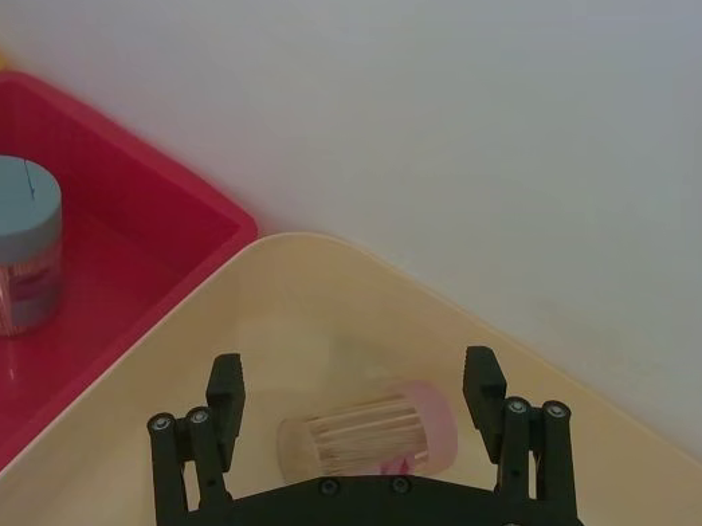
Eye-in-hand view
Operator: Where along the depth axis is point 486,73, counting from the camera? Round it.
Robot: around 8 inches
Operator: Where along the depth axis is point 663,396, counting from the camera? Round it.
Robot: around 10 inches
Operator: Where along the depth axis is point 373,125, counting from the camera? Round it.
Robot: around 10 inches
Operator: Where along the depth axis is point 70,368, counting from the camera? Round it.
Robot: around 10 inches
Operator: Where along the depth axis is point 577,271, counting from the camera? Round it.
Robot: around 9 inches
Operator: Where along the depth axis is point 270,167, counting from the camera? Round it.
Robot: around 11 inches
